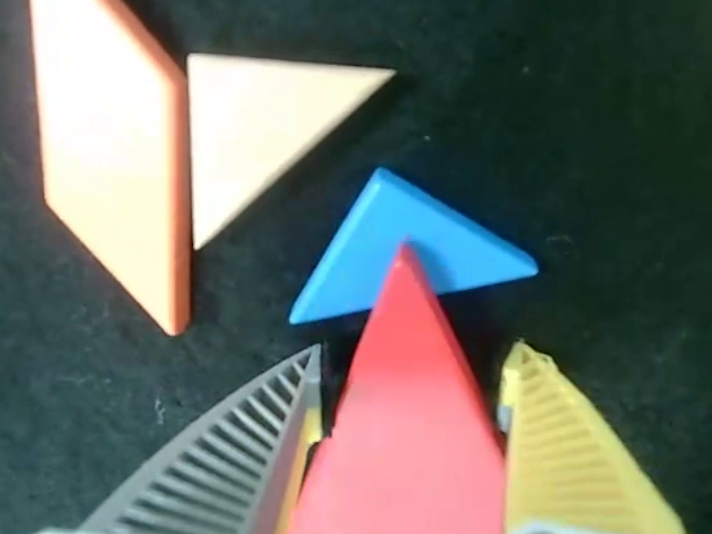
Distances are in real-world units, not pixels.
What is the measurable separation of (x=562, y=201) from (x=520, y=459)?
0.152ft

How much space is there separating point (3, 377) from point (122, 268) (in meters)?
0.049

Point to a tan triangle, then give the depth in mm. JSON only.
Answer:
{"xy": [261, 119], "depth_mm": 103}

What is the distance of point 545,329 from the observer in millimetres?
115

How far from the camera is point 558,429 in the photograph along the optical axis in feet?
0.316

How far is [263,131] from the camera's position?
4.06 inches

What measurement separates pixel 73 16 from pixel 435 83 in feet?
0.201

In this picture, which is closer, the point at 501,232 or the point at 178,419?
the point at 501,232

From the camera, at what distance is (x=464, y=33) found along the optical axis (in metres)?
0.101

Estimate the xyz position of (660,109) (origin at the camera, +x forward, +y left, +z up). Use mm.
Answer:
(101, -52, 27)

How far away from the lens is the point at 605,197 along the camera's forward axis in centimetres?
10.6

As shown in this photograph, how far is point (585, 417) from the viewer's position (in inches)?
3.87

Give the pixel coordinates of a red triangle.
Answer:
[403, 450]

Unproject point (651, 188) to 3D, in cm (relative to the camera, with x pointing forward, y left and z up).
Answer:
(10.5, -5.2, 1.4)

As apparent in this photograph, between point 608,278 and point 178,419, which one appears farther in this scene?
point 178,419

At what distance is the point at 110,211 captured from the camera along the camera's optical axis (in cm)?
11.0

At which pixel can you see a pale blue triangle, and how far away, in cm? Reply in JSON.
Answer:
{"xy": [378, 239], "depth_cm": 10.8}

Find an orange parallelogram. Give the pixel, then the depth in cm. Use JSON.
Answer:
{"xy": [105, 139], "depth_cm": 10.5}

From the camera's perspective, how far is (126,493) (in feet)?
0.277

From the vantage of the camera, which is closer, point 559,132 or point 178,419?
point 559,132

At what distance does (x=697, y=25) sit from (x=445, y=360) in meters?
0.069
